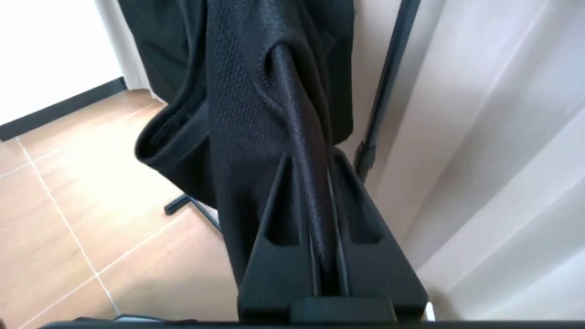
Along the viewing direction, how far away is the point at 110,61?
=> 160.3 centimetres
Could you figure out which of the point at 56,236 and the point at 392,114 is farther away?
=> the point at 56,236
What distance is the point at 558,108 from the camera at?
=> 45.9 centimetres
